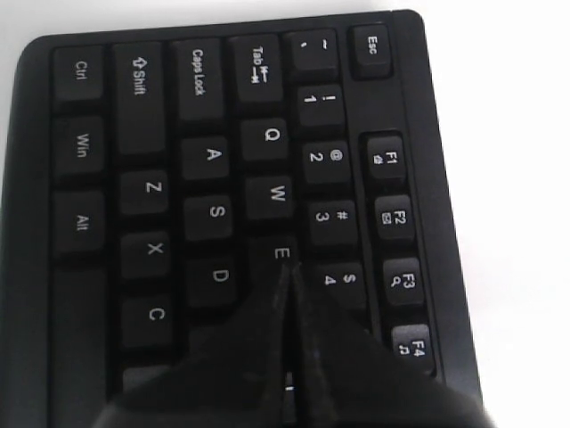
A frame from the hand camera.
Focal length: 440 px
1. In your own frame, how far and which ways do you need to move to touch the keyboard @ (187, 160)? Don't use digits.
thirty-one millimetres left, then thirty-six millimetres up, then thirty-two millimetres forward
